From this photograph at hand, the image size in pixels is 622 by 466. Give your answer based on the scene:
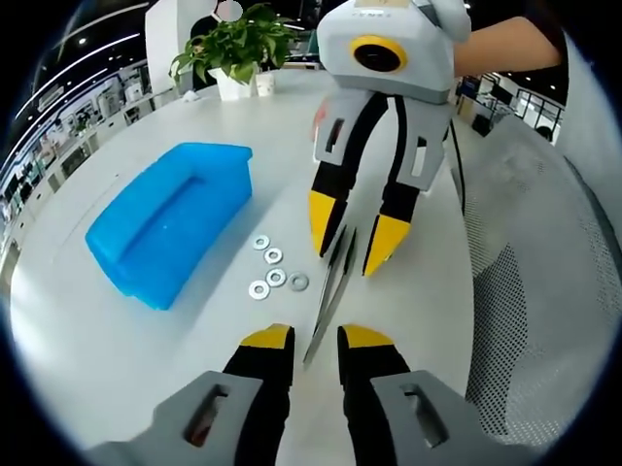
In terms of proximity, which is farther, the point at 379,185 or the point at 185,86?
the point at 185,86

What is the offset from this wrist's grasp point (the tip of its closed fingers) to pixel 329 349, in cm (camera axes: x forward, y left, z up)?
(0.4, -0.7, -1.7)

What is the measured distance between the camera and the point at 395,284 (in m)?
0.152

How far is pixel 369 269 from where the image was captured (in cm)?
13.4

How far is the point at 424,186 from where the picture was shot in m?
0.109

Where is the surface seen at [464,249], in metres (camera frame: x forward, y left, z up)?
(0.177, -0.160, -0.015)

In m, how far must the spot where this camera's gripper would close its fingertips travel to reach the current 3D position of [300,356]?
0.024

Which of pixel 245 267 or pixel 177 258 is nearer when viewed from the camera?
pixel 177 258

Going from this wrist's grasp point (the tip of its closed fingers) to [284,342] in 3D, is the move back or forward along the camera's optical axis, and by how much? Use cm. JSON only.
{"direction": "back", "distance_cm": 2.9}

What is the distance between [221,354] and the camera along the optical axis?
0.365 ft

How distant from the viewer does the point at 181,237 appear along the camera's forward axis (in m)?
0.128

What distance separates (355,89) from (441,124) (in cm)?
6.0

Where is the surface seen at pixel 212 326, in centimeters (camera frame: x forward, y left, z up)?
(12.4, 7.3, -6.6)

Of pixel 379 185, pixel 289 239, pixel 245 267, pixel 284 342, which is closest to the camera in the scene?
pixel 284 342

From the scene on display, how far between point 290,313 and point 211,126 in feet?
1.394

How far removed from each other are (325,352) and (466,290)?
0.139 meters

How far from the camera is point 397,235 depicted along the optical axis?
0.122m

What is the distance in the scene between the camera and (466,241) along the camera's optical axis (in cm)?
18.4

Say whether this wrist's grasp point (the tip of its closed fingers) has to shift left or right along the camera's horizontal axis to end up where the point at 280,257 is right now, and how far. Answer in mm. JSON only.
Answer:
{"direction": "left", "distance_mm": 31}

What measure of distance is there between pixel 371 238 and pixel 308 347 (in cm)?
8.3

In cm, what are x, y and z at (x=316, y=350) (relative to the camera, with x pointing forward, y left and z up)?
(11.9, -0.1, -7.6)

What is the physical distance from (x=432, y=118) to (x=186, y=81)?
3065 millimetres

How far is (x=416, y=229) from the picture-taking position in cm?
19.1

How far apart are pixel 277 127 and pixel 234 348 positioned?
1.179ft

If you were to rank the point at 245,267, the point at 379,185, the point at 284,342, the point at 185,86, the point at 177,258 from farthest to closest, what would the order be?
the point at 185,86
the point at 379,185
the point at 245,267
the point at 177,258
the point at 284,342

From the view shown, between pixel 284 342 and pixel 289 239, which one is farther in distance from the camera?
pixel 289 239

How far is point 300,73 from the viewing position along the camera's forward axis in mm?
1066
